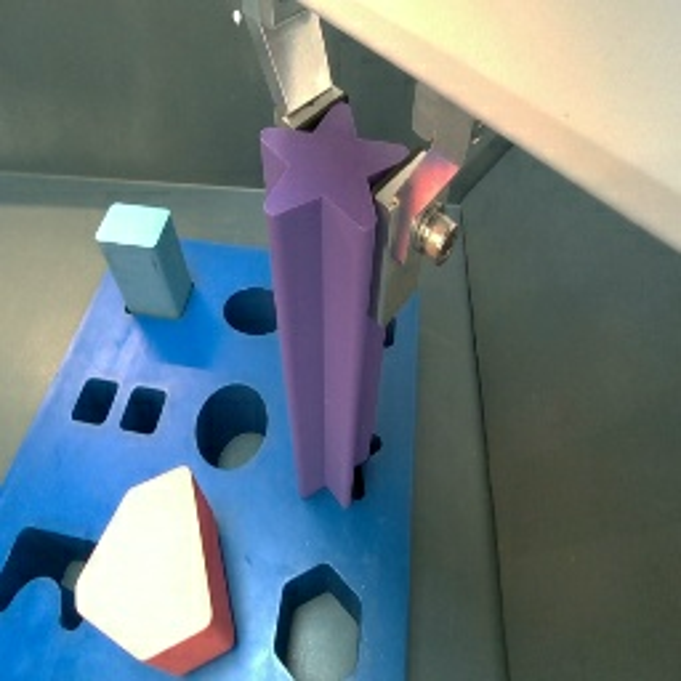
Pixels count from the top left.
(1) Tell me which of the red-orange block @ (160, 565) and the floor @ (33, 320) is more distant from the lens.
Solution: the floor
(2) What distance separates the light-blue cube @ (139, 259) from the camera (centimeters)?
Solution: approx. 25.2 centimeters
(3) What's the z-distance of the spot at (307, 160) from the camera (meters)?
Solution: approx. 0.122 meters
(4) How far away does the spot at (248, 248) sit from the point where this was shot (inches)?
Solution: approx. 12.3 inches
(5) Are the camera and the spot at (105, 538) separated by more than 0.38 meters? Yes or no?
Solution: no
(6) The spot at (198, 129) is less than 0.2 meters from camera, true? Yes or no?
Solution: no
